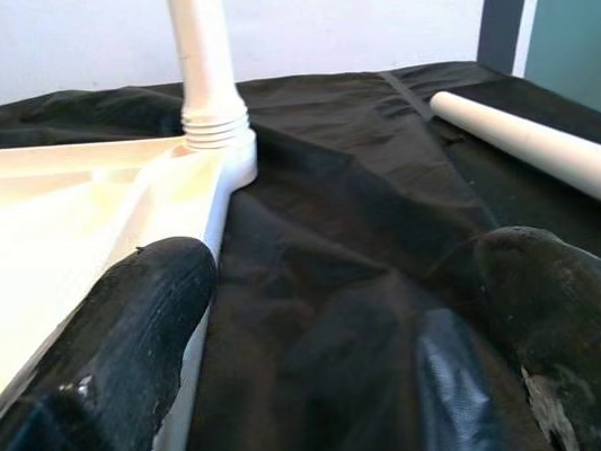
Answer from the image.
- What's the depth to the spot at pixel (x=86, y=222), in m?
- The spot at pixel (x=86, y=222) sits about 0.267 metres away.
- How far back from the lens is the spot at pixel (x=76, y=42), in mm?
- It's 604 millimetres away.
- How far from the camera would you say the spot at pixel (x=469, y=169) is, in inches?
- Estimated at 12.6 inches.
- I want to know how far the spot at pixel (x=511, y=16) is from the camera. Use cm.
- Roughly 69.7 centimetres from the viewpoint.
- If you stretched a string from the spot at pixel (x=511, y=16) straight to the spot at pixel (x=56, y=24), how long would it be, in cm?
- The distance is about 66.6 centimetres.
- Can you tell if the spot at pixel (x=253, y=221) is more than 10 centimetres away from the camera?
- yes
